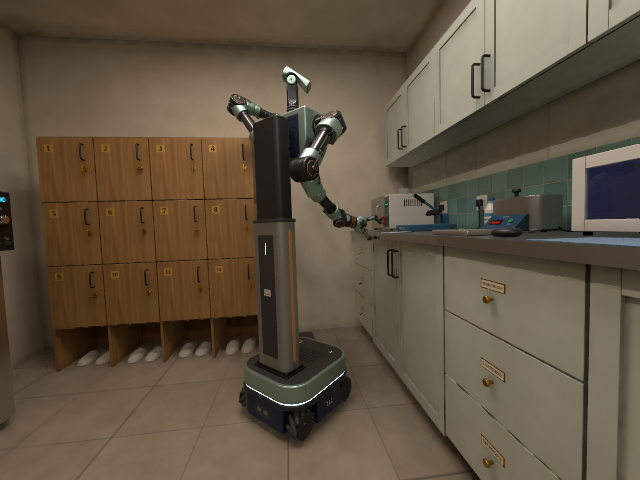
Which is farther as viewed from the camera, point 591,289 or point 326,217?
point 326,217

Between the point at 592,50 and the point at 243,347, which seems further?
the point at 243,347

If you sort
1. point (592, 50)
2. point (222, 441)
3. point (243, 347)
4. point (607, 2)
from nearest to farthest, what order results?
1. point (607, 2)
2. point (592, 50)
3. point (222, 441)
4. point (243, 347)

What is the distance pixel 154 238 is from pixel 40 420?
3.536 feet

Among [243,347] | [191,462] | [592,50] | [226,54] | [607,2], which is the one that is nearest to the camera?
[607,2]

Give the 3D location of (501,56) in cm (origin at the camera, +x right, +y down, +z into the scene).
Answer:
(71.8, -72.6, 107.8)

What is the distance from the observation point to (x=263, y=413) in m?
1.247

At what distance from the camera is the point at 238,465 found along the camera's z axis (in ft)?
3.520

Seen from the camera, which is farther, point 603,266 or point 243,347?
point 243,347

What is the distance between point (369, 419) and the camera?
130.2cm

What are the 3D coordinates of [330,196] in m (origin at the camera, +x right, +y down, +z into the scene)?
(0.093, -0.385, 2.412)

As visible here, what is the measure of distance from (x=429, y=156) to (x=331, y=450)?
6.256ft

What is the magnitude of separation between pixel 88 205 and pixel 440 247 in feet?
7.043

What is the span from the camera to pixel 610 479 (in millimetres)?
506

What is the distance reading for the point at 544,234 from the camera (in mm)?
887

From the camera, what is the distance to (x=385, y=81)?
2421mm

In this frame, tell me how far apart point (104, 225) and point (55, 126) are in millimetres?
1055

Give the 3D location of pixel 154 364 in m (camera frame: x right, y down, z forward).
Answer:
(-1.158, 0.871, 1.906)

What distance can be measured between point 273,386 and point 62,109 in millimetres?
2627

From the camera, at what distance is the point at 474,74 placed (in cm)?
123.2

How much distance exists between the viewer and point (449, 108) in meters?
1.427

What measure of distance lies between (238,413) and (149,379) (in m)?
0.746

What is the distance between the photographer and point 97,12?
1879 mm
